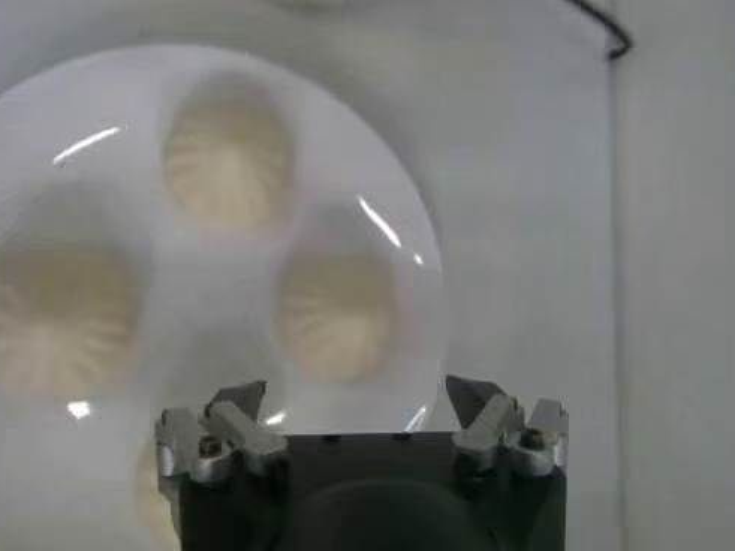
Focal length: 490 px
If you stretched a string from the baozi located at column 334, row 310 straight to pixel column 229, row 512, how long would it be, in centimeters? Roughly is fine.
21 centimeters.
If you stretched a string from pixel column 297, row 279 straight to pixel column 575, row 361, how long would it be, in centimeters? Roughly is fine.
25 centimeters.
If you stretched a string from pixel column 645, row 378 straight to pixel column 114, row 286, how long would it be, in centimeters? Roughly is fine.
42 centimeters.
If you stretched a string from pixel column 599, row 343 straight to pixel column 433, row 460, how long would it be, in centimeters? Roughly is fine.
33 centimeters.
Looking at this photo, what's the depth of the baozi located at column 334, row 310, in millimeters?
336 millimeters.
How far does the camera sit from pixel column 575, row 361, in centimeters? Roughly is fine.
42 centimeters.
